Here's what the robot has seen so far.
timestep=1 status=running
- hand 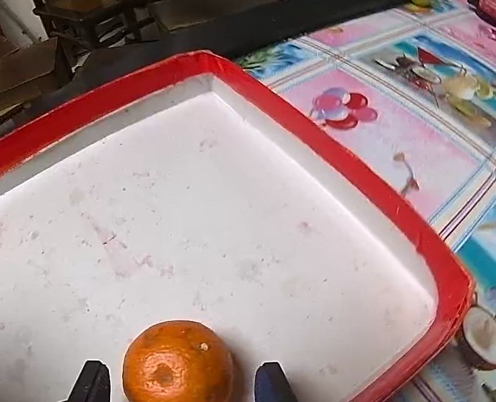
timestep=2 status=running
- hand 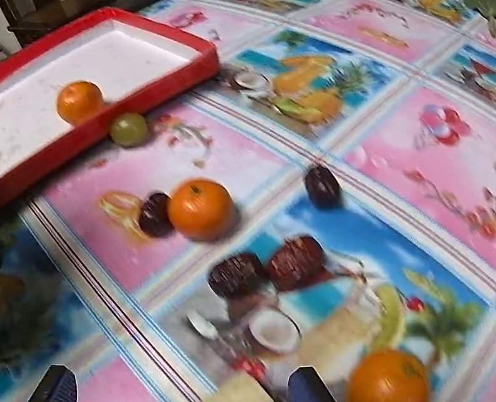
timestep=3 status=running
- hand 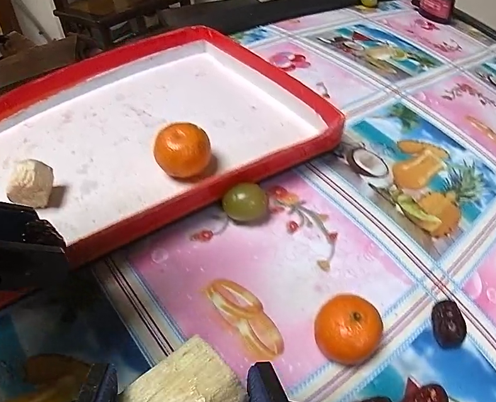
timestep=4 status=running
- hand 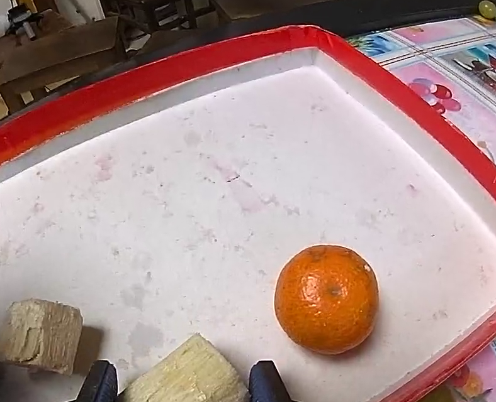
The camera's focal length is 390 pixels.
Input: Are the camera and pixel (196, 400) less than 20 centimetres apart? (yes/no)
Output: yes
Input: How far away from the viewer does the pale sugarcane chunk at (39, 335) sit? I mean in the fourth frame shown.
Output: about 10.6 centimetres
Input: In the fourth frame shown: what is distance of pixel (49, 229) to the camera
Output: about 17.1 centimetres
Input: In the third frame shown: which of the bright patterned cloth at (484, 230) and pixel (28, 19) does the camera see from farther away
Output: pixel (28, 19)
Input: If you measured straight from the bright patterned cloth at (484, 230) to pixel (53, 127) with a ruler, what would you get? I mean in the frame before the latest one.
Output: about 34.9 centimetres
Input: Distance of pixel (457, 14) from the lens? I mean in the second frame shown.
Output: about 40.8 centimetres
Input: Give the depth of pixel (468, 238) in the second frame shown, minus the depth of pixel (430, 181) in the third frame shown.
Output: -7.0 centimetres
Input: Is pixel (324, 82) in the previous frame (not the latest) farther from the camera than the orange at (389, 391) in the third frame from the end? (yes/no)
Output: yes
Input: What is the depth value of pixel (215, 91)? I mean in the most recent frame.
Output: about 24.0 centimetres
